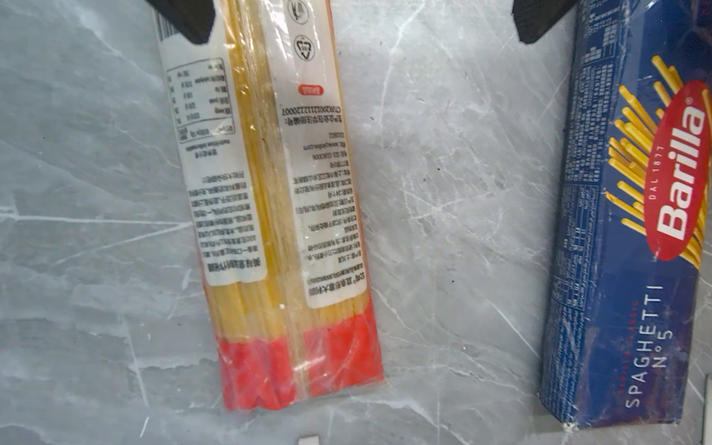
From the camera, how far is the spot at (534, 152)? Around 0.197 m.
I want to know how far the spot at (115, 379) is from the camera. Around 0.185 m.
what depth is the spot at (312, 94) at Around 0.154 m.
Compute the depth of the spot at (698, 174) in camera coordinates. Around 0.166 m.
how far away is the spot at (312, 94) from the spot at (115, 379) Around 0.180 m.
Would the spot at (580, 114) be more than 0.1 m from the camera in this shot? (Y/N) Y.
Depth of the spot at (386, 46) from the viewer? Around 0.180 m.
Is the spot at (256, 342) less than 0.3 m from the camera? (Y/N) Y.
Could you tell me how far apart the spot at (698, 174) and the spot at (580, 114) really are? Around 0.062 m.
